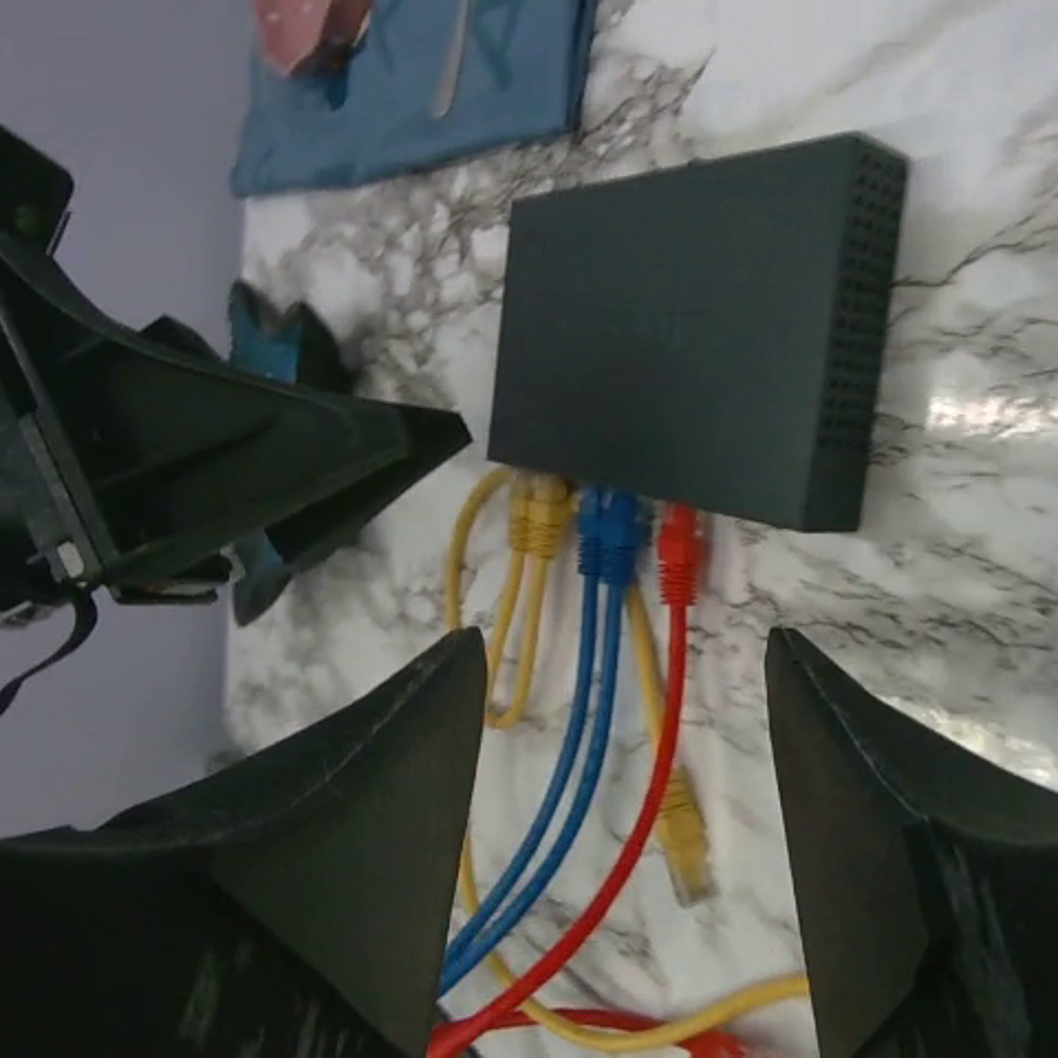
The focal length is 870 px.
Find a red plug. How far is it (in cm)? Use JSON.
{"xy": [679, 538], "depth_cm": 26.7}
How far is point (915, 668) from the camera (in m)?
0.23
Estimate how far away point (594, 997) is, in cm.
33.1
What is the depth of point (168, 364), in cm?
23.4
